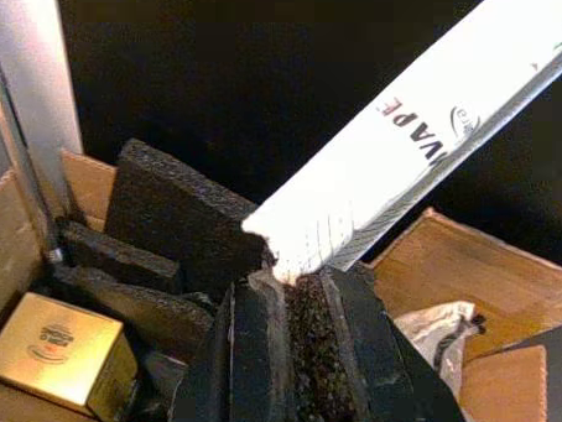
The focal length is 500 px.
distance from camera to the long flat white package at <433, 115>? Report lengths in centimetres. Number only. 9.9
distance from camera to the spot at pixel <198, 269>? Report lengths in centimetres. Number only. 45.5
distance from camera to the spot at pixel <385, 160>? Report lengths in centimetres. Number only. 9.8
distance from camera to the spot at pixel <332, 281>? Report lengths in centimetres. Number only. 8.7
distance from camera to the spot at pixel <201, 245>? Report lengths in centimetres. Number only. 42.4
